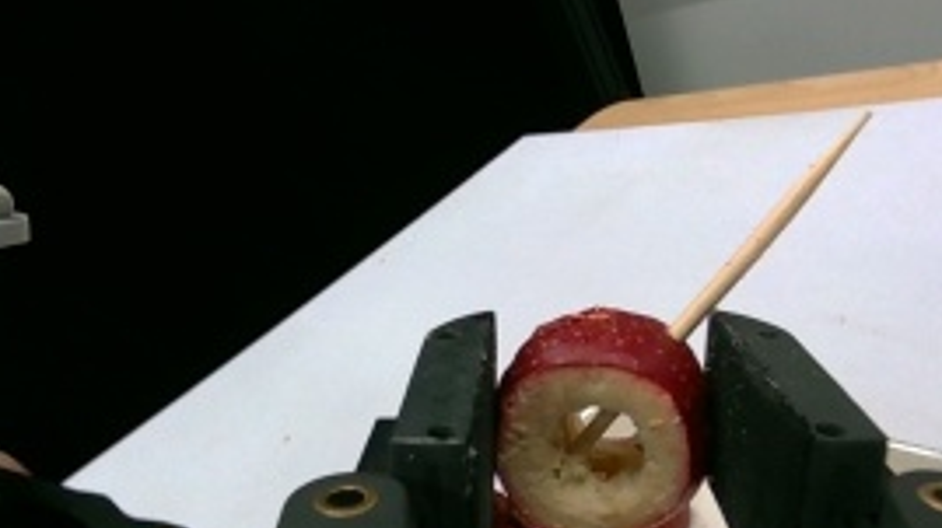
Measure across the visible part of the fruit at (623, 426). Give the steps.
Physical size ≈ 2.2 cm
Edge pixels: (501, 419), (700, 431)
Apparent size = √((700 - 501)² + (431 - 419)²) = 199 px
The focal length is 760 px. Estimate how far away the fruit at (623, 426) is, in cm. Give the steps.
Distance from the camera = focal length × physical size / apparent size = 760 × 2.2 / 199 = 8.4 cm
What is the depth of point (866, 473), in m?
0.070
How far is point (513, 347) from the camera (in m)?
0.366
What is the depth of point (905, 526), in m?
0.064
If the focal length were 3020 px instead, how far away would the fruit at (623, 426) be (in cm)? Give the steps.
Distance from the camera = focal length × physical size / apparent size = 3020 × 2.2 / 199 = 33.4 cm
